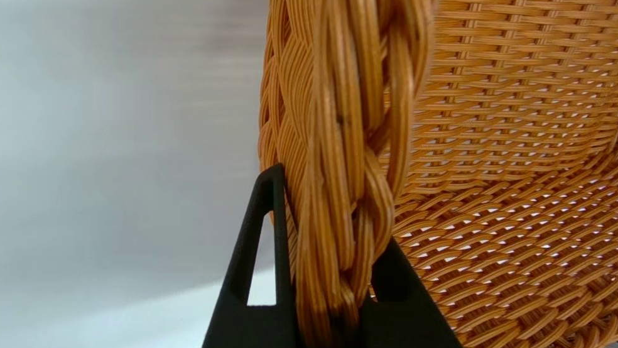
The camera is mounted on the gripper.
[request] Depth of point <79, 340> minus depth of point <167, 49>?
[reply] Just about 3.0 centimetres.
[request] For this image, determine the depth of point <130, 286>.
[reply] That's 20.4 centimetres.
[request] Calculate the distance from point <153, 163> to point <167, 49>.
[reply] Estimated: 5.2 centimetres.
